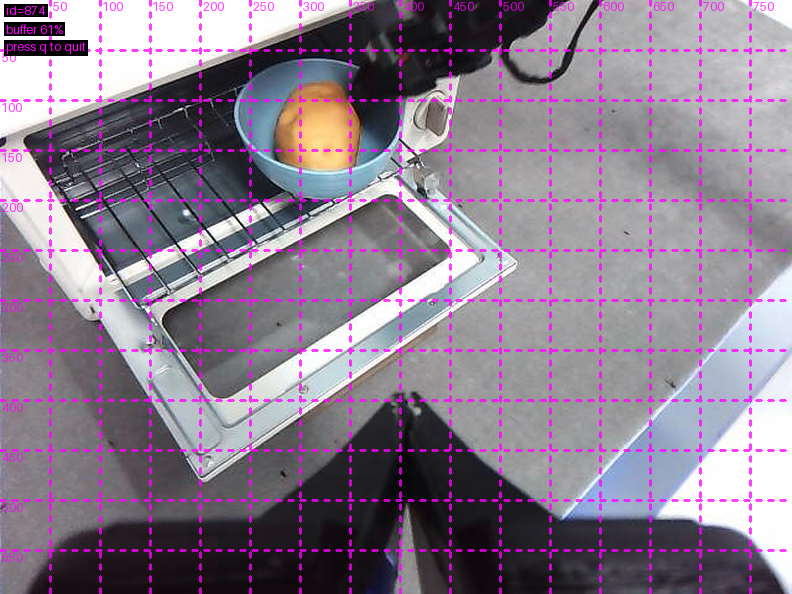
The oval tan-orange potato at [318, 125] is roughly 6.2 cm across.
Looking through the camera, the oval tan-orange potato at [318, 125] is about 40.2 cm away.
